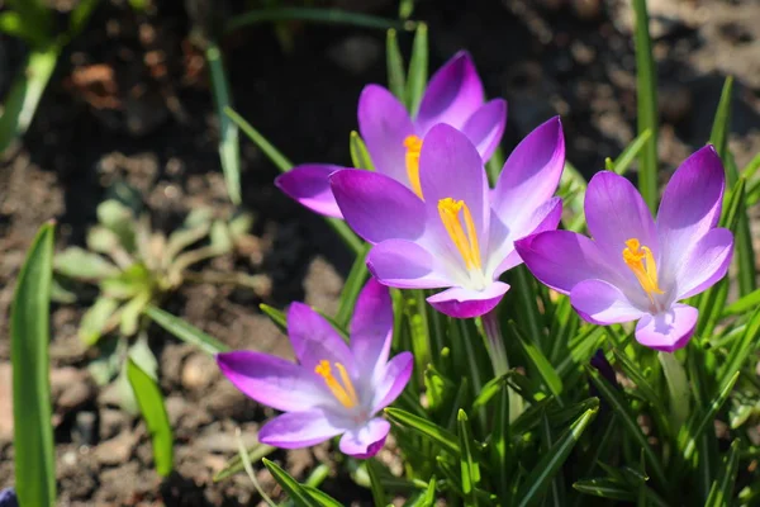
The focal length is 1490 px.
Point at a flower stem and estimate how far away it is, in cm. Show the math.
Position in the image: (500, 359)
Endpoints: (488, 312), (516, 417)
Size in pixels = √((516 - 488)² + (417 - 312)²) = 109 px
Physical size ≈ 2.5 cm
Depth = focal length · physical size / size in pixels = 1490 · 2.5 / 109 = 34.2 cm
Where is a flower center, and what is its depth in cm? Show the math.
Position in the image: (461, 232)
Endpoints: (447, 198), (478, 270)
Size in pixels = √((478 - 447)² + (270 - 198)²) = 78 px
Physical size ≈ 1.7 cm
Depth = focal length · physical size / size in pixels = 1490 · 1.7 / 78 = 32.5 cm
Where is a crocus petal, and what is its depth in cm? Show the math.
Position in the image: (689, 204)
Endpoints: (664, 271), (712, 147)
Size in pixels = √((712 - 664)² + (271 - 147)²) = 133 px
Physical size ≈ 2.9 cm
Depth = focal length · physical size / size in pixels = 1490 · 2.9 / 133 = 32.5 cm
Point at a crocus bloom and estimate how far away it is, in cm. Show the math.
Position in the image: (455, 217)
Endpoints: (369, 255), (559, 179)
Size in pixels = √((559 - 369)² + (255 - 179)²) = 205 px
Physical size ≈ 4.6 cm
Depth = focal length · physical size / size in pixels = 1490 · 4.6 / 205 = 33.4 cm
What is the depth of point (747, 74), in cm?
52.5
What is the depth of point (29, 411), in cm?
37.6
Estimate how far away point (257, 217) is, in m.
0.497
